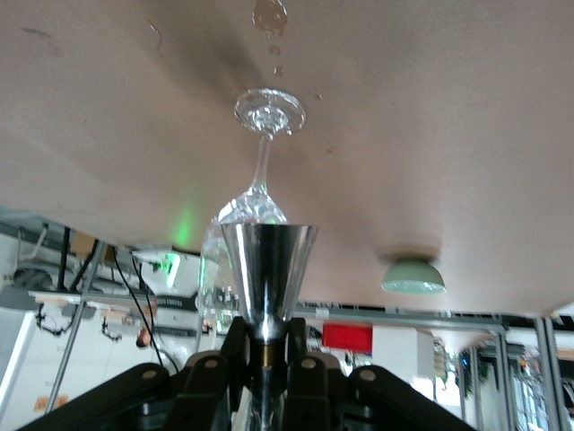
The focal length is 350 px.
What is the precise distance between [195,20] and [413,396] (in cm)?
26.8

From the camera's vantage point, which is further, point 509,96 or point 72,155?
point 72,155

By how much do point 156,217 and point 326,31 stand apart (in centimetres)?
53.2

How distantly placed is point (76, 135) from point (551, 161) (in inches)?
21.17

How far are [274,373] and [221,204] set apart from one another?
0.46 m

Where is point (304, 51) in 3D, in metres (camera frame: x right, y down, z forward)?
(0.011, -0.129, 0.267)

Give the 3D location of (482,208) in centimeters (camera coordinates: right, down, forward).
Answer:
(27.0, -1.5, 48.5)

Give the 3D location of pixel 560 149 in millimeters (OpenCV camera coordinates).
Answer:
(270, -70, 344)

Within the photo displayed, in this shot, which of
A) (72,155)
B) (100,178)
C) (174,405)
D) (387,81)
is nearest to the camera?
(174,405)

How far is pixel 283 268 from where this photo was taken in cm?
12.6

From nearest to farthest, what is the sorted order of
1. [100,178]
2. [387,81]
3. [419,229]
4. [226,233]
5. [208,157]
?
[226,233] → [387,81] → [208,157] → [100,178] → [419,229]

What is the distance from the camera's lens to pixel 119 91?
0.33 metres

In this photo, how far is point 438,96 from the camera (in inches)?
11.62

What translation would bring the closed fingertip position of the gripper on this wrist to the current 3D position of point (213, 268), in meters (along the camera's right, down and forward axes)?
(-0.051, -0.022, 0.115)

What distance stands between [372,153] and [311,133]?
75 millimetres

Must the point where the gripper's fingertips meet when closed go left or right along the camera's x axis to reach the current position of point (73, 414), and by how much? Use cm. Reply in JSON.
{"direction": "left", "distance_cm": 4.8}

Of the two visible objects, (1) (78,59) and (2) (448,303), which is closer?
(1) (78,59)

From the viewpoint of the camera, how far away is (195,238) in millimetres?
786

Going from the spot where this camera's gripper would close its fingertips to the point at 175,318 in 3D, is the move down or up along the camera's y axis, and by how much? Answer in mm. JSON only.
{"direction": "down", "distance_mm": 183}

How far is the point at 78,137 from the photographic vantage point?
1.391 ft

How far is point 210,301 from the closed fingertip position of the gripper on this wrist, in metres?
0.13

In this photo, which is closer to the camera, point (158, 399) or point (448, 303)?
point (158, 399)

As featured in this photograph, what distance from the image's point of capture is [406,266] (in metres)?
0.73

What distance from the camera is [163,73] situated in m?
0.30

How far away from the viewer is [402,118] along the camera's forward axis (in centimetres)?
32.6

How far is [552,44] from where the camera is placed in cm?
23.8

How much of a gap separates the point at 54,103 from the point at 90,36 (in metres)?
0.13
